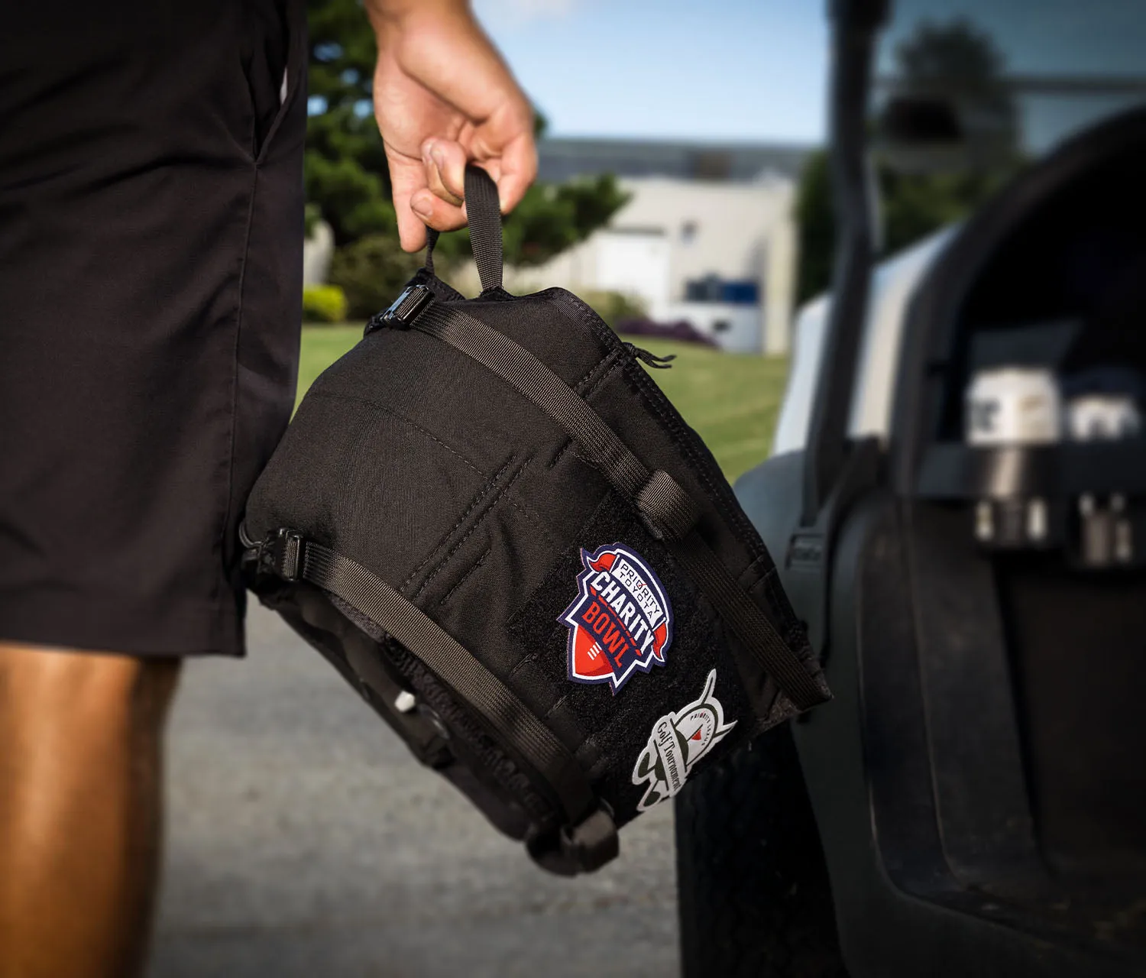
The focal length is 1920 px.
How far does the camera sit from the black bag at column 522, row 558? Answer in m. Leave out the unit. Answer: 1.112
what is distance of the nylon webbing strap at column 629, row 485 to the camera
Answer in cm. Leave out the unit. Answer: 111.8
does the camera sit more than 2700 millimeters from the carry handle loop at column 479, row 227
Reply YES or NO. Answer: NO
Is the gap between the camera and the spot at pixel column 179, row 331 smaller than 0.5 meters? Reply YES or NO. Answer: NO
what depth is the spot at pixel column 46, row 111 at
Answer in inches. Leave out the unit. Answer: 44.0
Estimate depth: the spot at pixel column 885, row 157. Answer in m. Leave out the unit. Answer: 1.226
